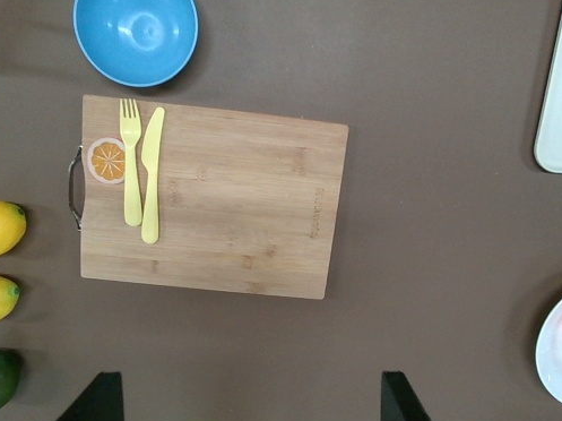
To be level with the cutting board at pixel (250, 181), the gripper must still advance 411mm.
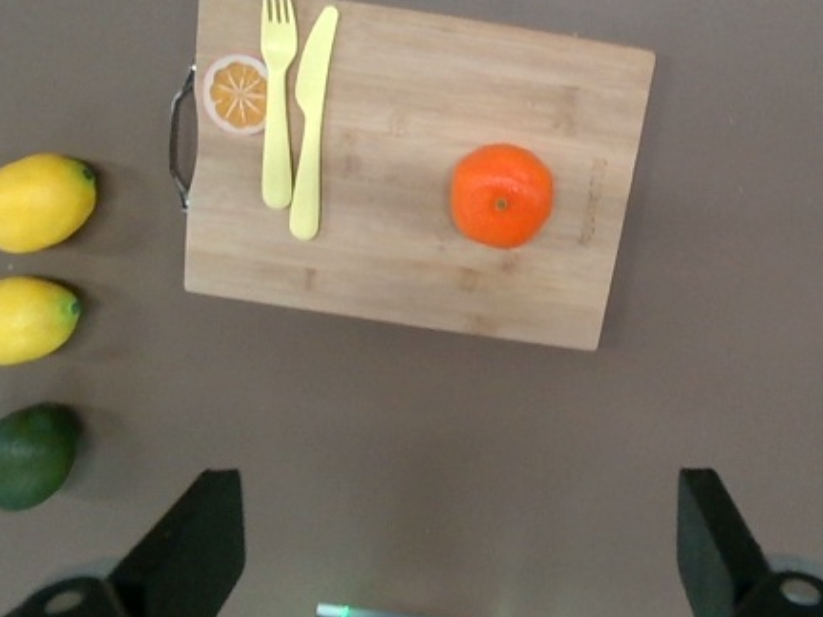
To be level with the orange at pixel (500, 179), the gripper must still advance 346mm.
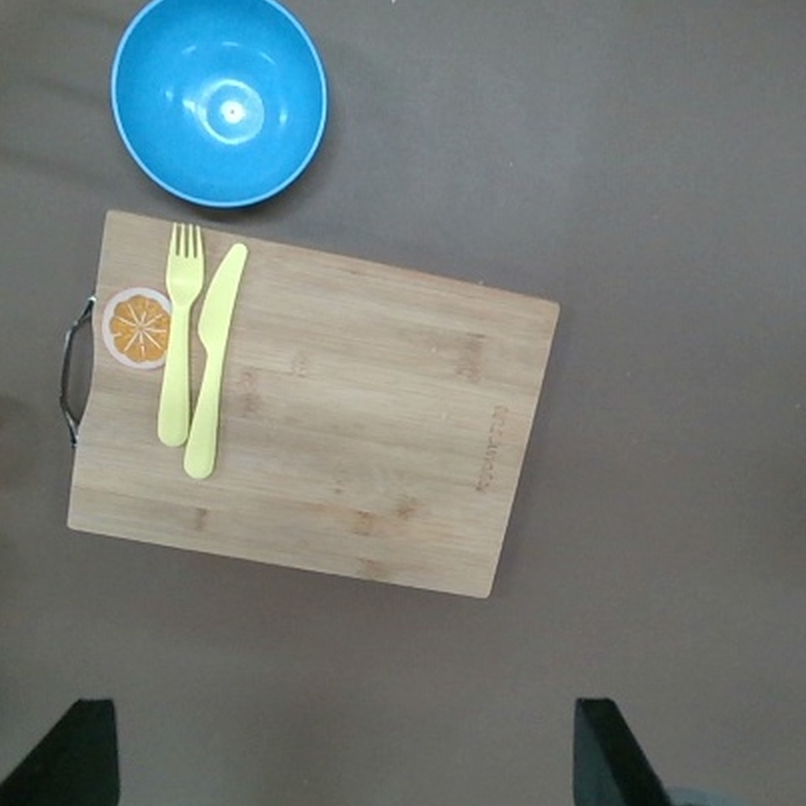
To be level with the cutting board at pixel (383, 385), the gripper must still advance 420mm.
